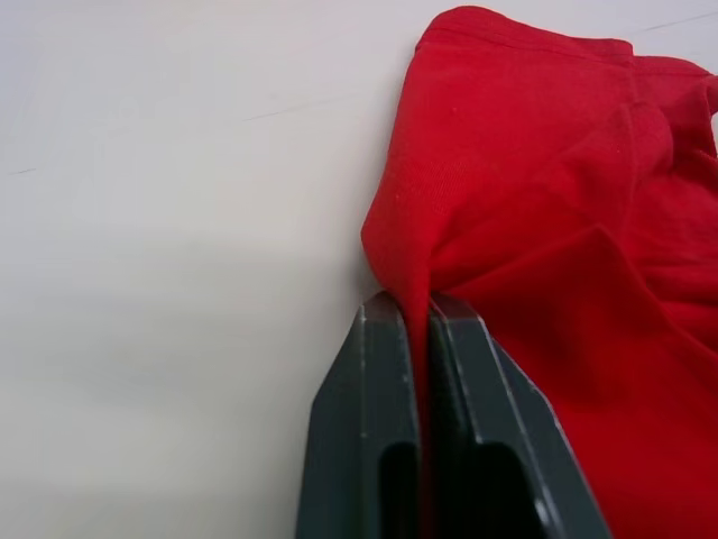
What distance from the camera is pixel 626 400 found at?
8.7 centimetres

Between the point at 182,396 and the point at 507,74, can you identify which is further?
the point at 507,74

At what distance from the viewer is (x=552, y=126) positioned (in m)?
0.142

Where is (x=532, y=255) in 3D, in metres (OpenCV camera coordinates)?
(0.038, -0.003, 0.096)

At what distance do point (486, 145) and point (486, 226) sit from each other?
3.3cm

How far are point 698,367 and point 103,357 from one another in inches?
4.94

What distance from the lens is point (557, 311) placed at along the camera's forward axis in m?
0.091

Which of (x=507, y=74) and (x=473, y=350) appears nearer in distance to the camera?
(x=473, y=350)

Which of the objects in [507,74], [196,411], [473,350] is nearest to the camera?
[473,350]

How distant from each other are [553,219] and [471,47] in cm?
9.9

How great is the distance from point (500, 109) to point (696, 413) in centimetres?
10.0

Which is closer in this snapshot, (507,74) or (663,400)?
(663,400)

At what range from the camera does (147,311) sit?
0.101m

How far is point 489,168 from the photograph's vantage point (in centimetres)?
11.8

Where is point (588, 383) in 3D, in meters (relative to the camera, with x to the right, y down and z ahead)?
(0.046, 0.023, 0.088)

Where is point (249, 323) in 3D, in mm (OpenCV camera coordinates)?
(-25, 13, 102)

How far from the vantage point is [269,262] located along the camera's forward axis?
11.1 centimetres

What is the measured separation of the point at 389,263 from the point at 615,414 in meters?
0.055

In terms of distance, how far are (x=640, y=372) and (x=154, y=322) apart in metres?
0.105

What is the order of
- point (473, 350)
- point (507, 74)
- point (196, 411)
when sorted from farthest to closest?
point (507, 74), point (196, 411), point (473, 350)

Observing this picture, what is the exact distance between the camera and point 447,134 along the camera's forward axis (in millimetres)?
128

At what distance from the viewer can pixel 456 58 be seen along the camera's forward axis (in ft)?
0.542

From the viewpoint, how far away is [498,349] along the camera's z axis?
67 mm
